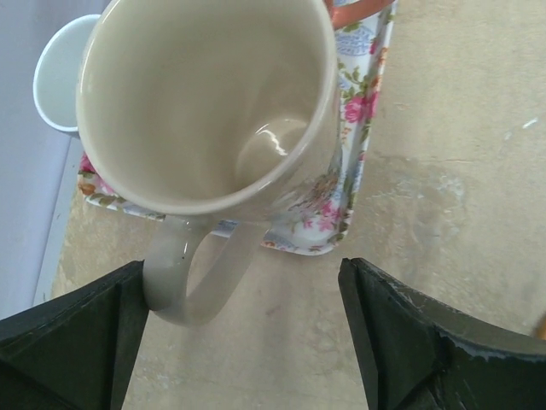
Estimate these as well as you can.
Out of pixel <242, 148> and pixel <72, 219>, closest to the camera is pixel <242, 148>.
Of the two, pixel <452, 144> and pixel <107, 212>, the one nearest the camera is pixel <452, 144>.
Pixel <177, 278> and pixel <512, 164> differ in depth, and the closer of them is pixel <177, 278>.
